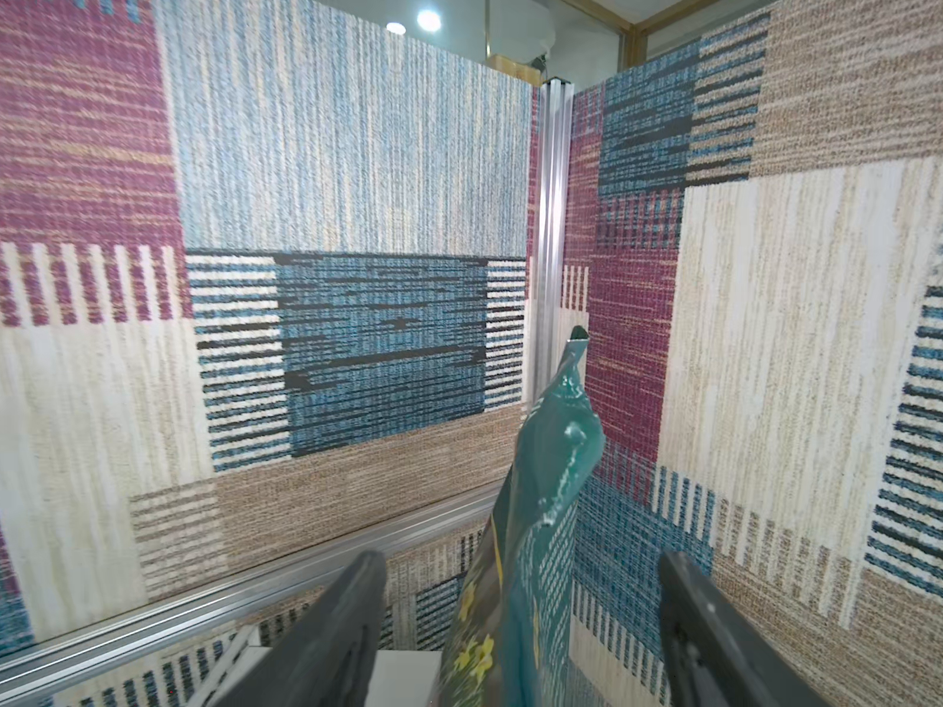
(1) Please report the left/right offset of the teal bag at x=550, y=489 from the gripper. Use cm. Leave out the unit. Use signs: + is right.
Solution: 0.8
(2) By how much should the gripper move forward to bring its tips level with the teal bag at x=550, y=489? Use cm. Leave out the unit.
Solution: 2.8
